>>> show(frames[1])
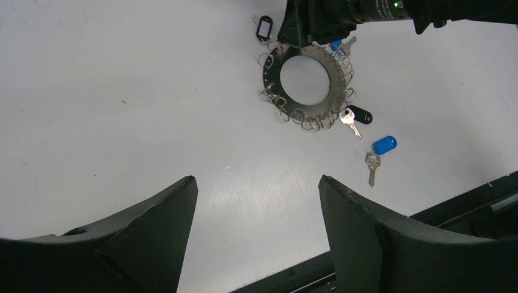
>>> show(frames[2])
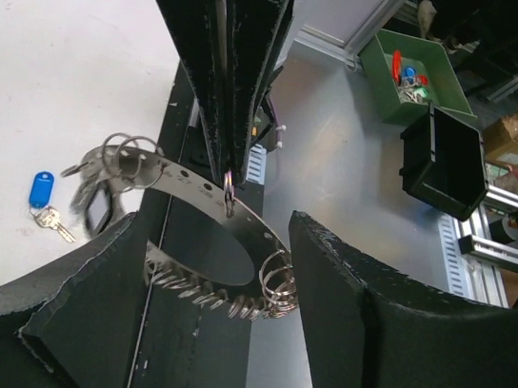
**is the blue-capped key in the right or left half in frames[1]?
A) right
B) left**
A) right

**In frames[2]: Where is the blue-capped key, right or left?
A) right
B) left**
B) left

